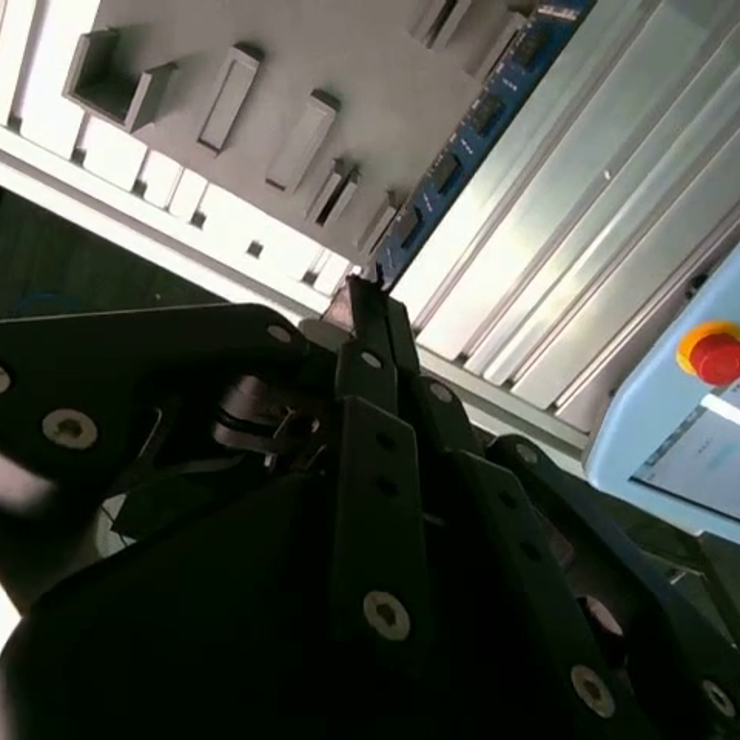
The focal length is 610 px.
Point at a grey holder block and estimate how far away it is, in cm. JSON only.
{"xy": [239, 70], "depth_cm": 31.9}
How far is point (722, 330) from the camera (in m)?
0.353
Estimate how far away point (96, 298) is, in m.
1.321
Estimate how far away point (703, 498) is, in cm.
43.1
